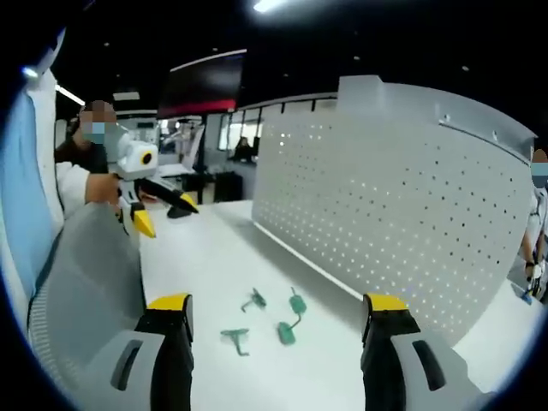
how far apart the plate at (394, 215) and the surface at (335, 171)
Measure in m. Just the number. 0.152
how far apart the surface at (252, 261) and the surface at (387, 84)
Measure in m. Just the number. 3.119
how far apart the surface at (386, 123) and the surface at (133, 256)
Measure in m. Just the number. 0.595
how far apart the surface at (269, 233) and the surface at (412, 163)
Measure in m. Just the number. 0.456
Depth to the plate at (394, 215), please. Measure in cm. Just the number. 27.1
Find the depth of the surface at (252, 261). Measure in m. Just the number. 0.426
